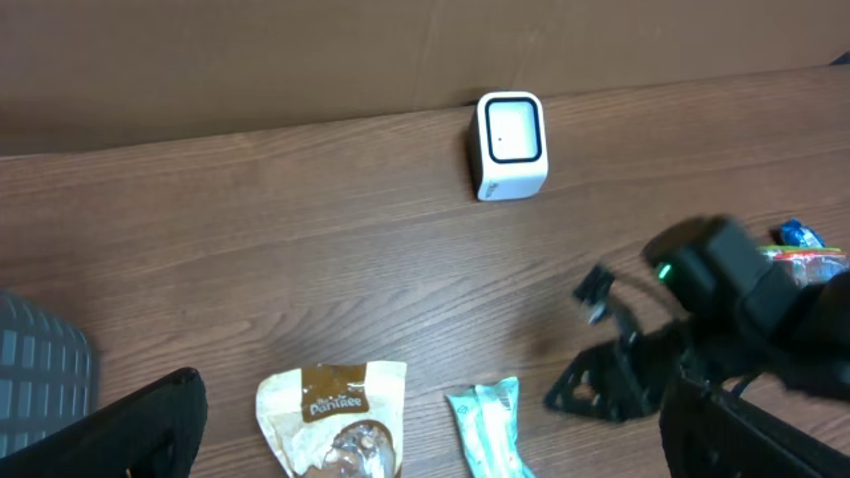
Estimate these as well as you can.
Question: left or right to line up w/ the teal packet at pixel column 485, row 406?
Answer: right

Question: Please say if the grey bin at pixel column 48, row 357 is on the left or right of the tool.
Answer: left

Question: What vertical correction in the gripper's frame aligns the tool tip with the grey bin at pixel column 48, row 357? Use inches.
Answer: down: 6.9 inches

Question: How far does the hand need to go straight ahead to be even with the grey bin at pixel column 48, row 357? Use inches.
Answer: 8.2 inches

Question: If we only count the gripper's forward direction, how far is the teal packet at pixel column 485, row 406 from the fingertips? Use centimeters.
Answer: 28.2 centimeters

